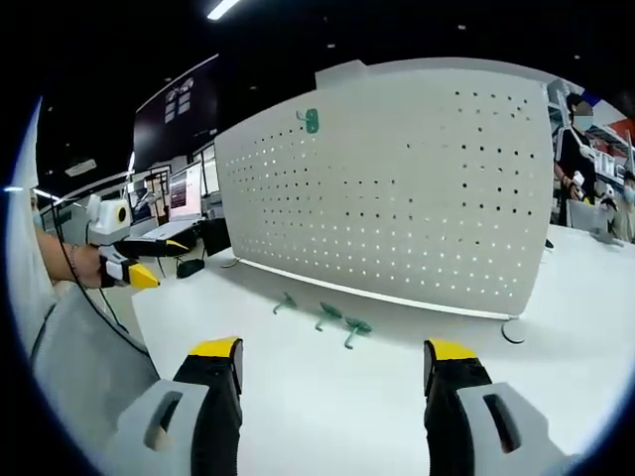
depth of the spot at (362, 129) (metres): 0.28
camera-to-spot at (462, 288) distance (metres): 0.27
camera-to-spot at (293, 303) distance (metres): 0.38
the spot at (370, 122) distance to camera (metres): 0.27
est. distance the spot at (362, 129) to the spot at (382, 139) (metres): 0.03
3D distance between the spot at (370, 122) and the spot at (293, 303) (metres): 0.33
